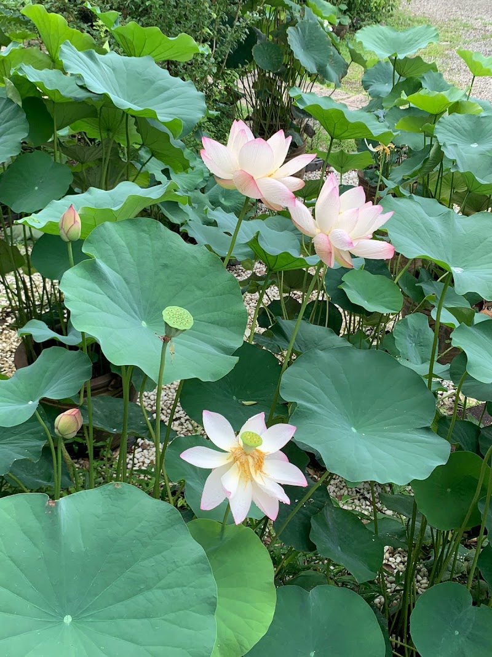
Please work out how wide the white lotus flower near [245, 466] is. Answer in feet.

0.7 ft

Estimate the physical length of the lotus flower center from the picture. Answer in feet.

0.3 ft

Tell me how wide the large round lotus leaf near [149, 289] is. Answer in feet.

1.3 ft

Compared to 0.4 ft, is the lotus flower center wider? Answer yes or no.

No

